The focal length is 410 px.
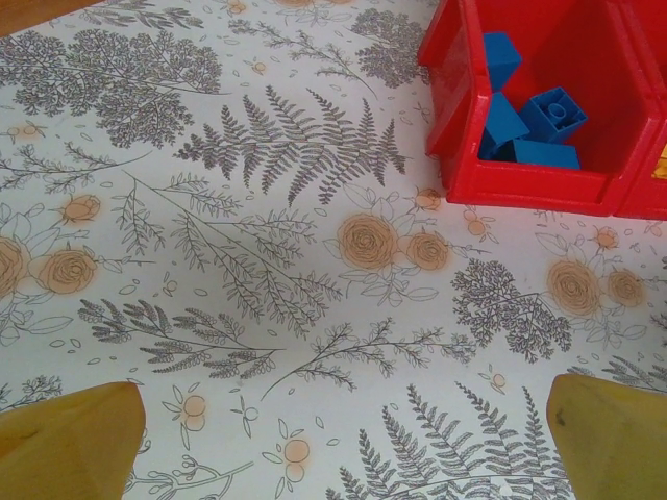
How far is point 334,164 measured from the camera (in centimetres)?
28.5

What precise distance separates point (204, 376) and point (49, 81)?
8.91 inches

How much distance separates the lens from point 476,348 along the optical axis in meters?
0.250

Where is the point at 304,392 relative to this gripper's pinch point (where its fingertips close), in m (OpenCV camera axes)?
(-0.019, 0.043, 0.129)

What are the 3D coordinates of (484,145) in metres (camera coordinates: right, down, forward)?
(0.103, -0.074, 0.284)

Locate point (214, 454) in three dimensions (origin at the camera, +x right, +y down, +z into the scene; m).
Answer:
(-0.062, 0.103, 0.204)

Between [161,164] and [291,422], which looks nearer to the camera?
[291,422]

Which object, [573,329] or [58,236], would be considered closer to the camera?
[58,236]

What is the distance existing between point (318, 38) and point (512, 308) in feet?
0.844

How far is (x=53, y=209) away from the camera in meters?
0.238

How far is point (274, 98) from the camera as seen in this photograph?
0.298m

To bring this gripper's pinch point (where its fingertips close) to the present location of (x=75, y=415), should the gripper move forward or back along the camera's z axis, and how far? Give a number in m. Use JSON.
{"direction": "back", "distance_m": 0.018}

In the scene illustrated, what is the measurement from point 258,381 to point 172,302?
6.6 centimetres

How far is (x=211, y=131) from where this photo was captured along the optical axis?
0.912 feet

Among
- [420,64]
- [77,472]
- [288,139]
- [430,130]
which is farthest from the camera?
[420,64]

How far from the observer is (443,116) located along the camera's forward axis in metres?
0.274

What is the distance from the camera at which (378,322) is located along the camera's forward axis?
246 mm

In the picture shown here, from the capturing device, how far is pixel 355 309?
246 mm

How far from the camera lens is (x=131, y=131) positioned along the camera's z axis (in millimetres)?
267

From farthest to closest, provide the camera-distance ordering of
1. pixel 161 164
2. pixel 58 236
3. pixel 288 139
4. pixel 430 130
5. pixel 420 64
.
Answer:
1. pixel 420 64
2. pixel 430 130
3. pixel 288 139
4. pixel 161 164
5. pixel 58 236

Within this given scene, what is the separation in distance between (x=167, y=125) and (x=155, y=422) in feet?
0.614

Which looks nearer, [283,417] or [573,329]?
[283,417]

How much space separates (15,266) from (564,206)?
0.334 m

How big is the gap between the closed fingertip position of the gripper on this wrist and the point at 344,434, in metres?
0.140

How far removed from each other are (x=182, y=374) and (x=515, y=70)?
0.321 metres

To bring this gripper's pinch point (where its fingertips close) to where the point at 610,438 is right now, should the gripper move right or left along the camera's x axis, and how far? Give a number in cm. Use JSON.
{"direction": "right", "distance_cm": 4.8}

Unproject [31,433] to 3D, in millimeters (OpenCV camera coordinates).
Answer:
(-54, 32, 71)
